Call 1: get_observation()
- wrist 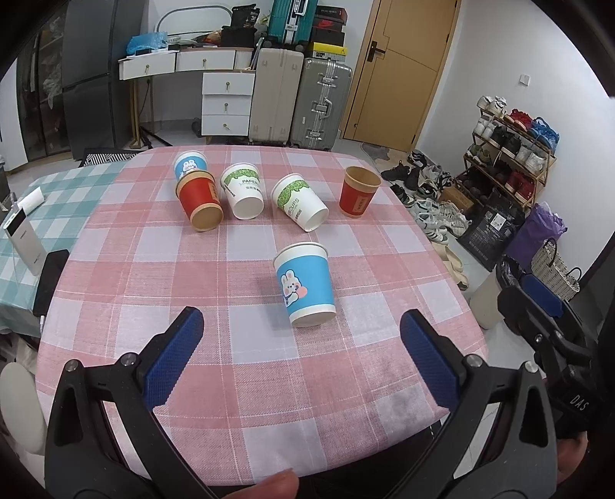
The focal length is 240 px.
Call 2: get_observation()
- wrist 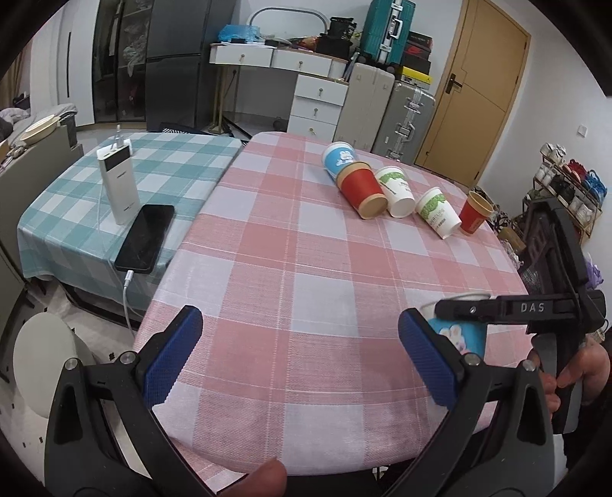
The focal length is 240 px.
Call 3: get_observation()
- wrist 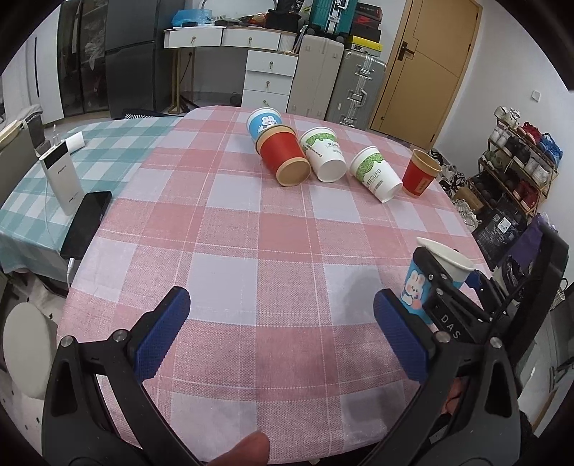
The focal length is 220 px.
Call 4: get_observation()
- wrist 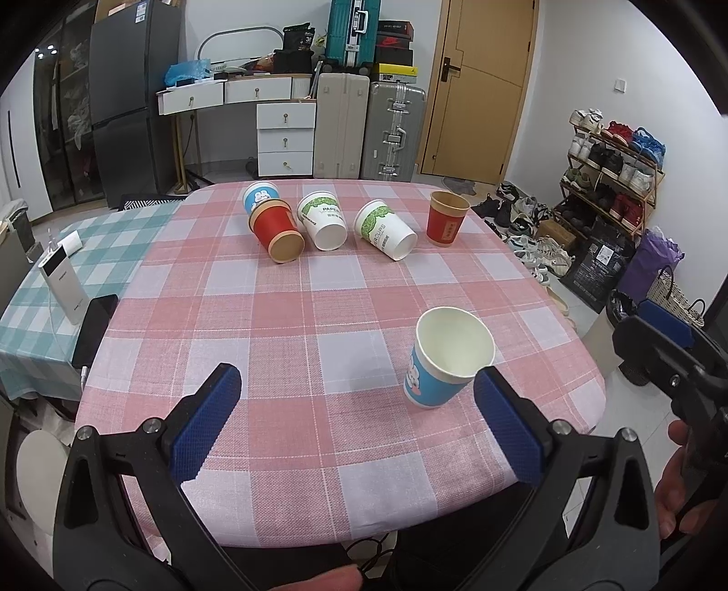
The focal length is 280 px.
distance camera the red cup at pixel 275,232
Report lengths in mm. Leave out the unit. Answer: 383
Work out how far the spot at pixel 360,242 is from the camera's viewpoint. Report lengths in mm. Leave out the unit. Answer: 475
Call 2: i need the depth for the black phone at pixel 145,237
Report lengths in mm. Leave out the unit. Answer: 361
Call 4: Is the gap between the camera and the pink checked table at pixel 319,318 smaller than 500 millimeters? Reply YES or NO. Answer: YES
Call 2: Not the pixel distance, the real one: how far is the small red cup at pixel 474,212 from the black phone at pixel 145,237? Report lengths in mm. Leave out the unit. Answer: 667
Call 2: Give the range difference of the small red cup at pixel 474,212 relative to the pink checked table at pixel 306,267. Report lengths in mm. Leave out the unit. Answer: 117
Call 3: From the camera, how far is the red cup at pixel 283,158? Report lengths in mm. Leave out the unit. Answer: 313
